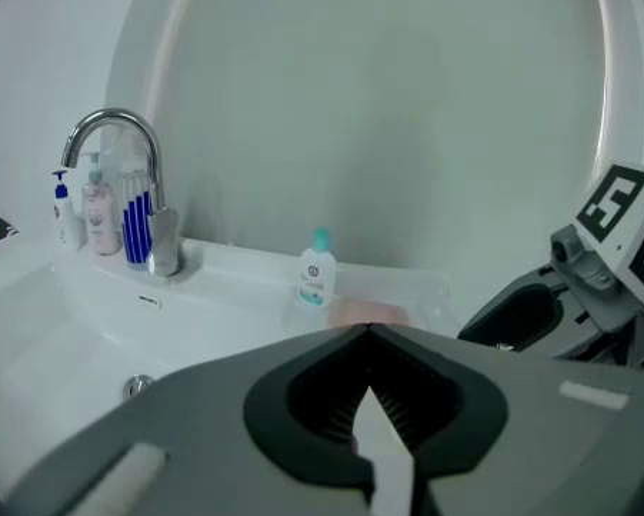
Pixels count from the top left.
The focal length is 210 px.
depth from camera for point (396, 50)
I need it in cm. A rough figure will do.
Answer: Roughly 35 cm.
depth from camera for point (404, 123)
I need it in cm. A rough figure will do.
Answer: Roughly 42 cm.
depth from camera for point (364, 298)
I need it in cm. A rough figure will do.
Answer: Roughly 37 cm.
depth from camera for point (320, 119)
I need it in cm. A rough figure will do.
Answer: Roughly 44 cm.
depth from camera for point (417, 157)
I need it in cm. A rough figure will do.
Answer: Roughly 45 cm.
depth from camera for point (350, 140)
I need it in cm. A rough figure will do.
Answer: Roughly 45 cm.
